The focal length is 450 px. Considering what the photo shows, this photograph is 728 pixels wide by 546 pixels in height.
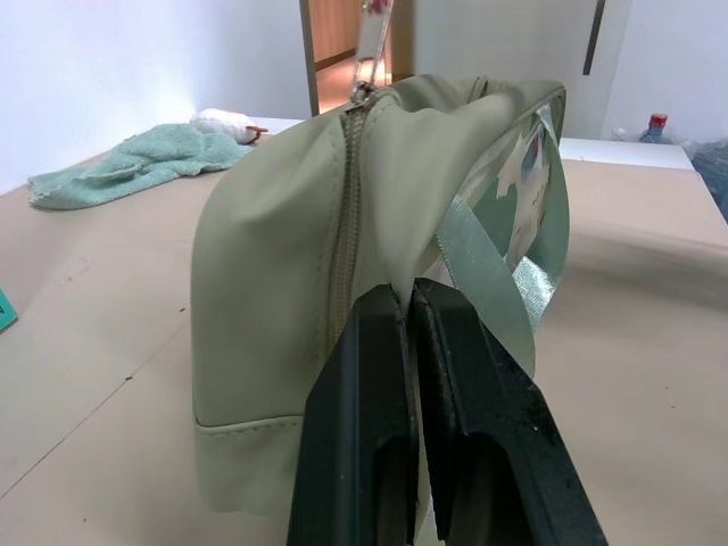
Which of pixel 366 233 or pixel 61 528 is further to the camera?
pixel 61 528

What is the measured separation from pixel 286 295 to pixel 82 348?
248 mm

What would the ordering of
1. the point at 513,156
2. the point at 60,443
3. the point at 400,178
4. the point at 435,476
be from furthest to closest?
the point at 60,443 → the point at 513,156 → the point at 400,178 → the point at 435,476

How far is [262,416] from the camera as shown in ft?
0.423

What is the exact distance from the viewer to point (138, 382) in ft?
0.880

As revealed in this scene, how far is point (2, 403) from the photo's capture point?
0.857ft

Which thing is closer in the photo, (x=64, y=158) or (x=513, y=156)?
(x=513, y=156)

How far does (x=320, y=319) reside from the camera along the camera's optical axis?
0.396 ft

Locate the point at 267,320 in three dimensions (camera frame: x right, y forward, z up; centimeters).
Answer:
(-2.6, 12.2, -1.2)

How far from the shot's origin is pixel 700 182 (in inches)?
18.87

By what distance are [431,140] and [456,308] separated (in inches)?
2.02

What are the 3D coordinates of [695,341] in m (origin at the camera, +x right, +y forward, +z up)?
(0.204, 0.273, -0.042)

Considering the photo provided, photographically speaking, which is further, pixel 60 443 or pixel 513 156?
pixel 60 443

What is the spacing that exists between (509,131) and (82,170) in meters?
0.572

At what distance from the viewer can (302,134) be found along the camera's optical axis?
0.117 metres

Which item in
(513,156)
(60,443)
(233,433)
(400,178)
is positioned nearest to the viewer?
(400,178)

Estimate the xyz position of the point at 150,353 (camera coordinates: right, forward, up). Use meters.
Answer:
(-0.139, 0.290, -0.051)

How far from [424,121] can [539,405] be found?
7.9cm

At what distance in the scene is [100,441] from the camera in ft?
0.769

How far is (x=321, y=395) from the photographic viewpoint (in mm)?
67

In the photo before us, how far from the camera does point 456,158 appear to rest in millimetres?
108

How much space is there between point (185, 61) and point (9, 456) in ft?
2.401

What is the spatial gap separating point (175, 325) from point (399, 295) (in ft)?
0.861
